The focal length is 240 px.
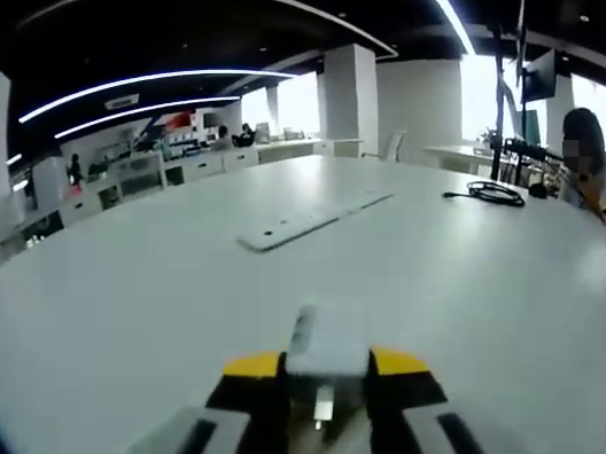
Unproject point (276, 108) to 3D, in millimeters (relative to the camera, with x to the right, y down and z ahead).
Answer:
(-792, -3302, 6161)

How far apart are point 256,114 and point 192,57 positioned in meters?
3.320

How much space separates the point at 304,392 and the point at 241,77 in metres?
7.019

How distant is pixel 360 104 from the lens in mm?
3943

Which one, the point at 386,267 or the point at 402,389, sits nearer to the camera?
the point at 402,389

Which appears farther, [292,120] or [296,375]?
[292,120]

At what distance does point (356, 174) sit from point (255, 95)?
7.206m

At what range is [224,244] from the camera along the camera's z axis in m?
0.277

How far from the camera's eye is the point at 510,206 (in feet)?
1.155

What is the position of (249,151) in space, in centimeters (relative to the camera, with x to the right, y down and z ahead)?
(-54.1, -75.5, 232.2)

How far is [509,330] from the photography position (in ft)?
0.367

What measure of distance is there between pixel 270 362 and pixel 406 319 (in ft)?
0.335

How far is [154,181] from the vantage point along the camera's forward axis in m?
1.666

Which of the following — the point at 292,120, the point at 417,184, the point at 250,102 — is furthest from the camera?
the point at 250,102

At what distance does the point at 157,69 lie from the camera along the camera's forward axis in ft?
10.921

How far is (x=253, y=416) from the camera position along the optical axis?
0.059 meters

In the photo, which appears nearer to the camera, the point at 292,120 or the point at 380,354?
the point at 380,354

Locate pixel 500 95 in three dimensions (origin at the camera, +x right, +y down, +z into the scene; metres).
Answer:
(0.688, -0.491, 0.550)

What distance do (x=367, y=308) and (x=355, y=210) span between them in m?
0.215

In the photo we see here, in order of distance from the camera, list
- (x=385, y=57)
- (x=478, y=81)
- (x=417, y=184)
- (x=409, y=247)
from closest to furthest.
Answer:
(x=409, y=247) → (x=417, y=184) → (x=478, y=81) → (x=385, y=57)

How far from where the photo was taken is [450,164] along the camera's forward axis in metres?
2.029

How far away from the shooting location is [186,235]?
0.314 metres

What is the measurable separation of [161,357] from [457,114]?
201.98 inches
